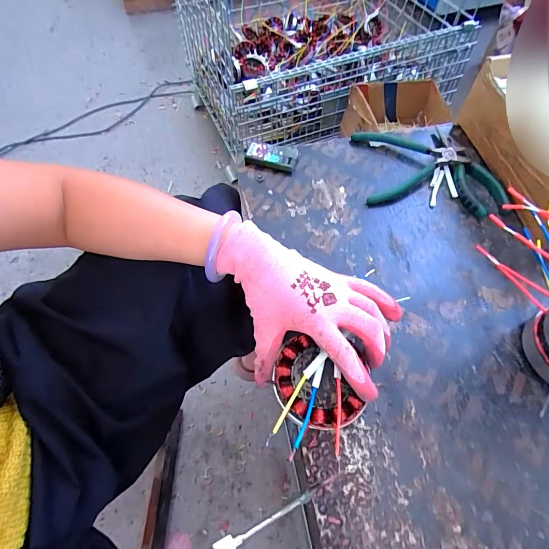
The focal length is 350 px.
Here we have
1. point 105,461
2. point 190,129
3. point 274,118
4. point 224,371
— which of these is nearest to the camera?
point 105,461

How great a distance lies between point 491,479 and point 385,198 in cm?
31.5

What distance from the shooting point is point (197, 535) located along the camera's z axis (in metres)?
0.726

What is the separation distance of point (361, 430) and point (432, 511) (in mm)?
80

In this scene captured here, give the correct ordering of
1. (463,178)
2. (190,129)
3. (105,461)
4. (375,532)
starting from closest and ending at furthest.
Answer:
(375,532)
(105,461)
(463,178)
(190,129)

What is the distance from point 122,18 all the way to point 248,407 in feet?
6.596

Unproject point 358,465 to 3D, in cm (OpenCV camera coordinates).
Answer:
(7.3, 16.7, 30.6)

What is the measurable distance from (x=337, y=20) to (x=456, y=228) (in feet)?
4.275

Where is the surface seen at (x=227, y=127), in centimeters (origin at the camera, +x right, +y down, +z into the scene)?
(-15.3, -48.0, 114.6)

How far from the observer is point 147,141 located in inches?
55.69

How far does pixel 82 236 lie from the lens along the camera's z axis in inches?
13.25

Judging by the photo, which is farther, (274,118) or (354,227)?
(274,118)

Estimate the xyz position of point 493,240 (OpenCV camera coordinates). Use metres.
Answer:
(0.263, -0.041, 0.421)

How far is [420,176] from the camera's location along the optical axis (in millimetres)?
460

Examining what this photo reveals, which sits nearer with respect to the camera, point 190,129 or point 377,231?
point 377,231

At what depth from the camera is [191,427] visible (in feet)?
2.730

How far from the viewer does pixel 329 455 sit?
0.309 meters

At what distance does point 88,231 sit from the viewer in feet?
1.086

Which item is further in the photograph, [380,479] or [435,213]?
[435,213]

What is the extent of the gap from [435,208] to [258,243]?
0.263 meters

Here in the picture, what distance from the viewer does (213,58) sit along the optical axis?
1.123 m

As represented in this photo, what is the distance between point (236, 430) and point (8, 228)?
0.679 m

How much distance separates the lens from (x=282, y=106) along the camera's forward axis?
1.012 m
